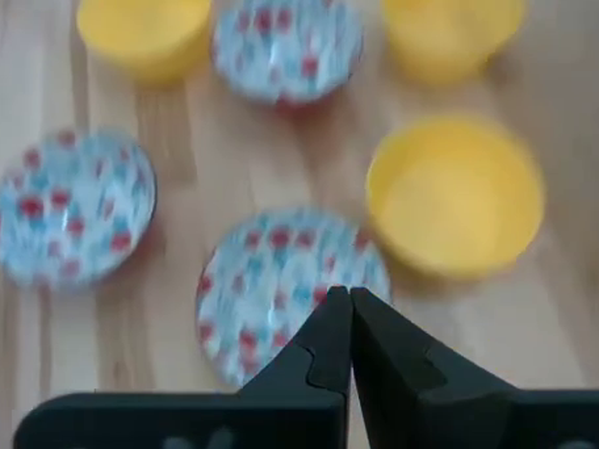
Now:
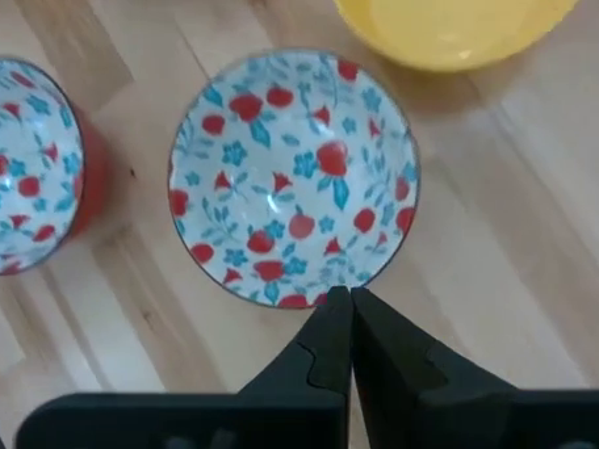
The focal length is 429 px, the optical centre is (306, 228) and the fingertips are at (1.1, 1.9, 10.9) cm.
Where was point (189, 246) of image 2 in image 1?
[200, 320]
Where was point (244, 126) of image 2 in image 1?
[271, 251]
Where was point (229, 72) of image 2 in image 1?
[280, 211]
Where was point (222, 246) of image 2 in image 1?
[221, 330]
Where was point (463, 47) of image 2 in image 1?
[441, 253]
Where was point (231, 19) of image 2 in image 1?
[288, 175]
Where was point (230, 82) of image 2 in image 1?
[276, 218]
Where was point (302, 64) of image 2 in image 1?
[331, 226]
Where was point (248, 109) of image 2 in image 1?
[279, 240]
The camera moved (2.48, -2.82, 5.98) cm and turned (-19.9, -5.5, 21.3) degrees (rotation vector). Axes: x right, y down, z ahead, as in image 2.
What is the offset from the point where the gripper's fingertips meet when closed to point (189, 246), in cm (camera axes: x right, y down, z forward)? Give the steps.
Match in image 1: (200, 320)
Lens distortion: small
Corrected for the turn = (200, 320) rotated by (19.9, 5.5, -21.3) degrees = (256, 196)
Shift in x = 256 - 189 = 67 px
Pixels from centre = 256 - 306 = -50 px
Depth = (focal length * move right - pixels from centre * move ahead) / shift = (429 * 2.48 - (-50) * 5.98) / 67 = (1063.92 - (-299)) / 67 = 1362.92 / 67 = 20.3 cm
Right of the camera = (x - centre x) * depth / focal length = (189 - 306) * 20.3 / 429 = -5.5 cm
Down from the camera = (y - centre y) * depth / focal length = (246 - 228) * 20.3 / 429 = 0.9 cm
From the fingertips = (right, down, depth) - fingertips = (-5.5, 0.9, 20.3) - (1.1, 1.9, 10.9) = (-6.6, -1.0, 9.4) cm
Between the fingers? no
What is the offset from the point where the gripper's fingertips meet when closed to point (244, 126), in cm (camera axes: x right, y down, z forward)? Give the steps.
Match in image 1: (271, 251)
Lens distortion: small
Corrected for the turn = (271, 251) rotated by (19.9, 5.5, -21.3) degrees = (294, 106)
Shift in x = 294 - 244 = 50 px
Pixels from centre = 294 - 306 = -12 px
Depth = (focal length * move right - pixels from centre * move ahead) / shift = (429 * 2.48 - (-12) * 5.98) / 50 = (1063.92 - (-71.76)) / 50 = 1135.68 / 50 = 22.7 cm
Right of the camera = (x - centre x) * depth / focal length = (244 - 306) * 22.7 / 429 = -3.3 cm
Down from the camera = (y - centre y) * depth / focal length = (126 - 228) * 22.7 / 429 = -5.4 cm
From the fingertips = (right, down, depth) - fingertips = (-3.3, -5.4, 22.7) - (1.1, 1.9, 10.9) = (-4.4, -7.3, 11.8) cm
Between the fingers? no
